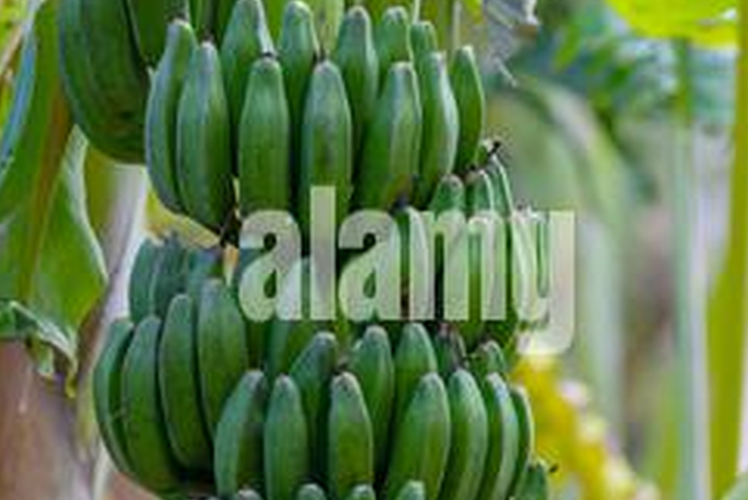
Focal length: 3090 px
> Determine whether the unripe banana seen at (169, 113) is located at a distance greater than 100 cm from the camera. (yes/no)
yes
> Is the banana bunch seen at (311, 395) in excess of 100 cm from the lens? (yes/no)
yes
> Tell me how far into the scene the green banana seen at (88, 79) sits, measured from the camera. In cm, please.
214
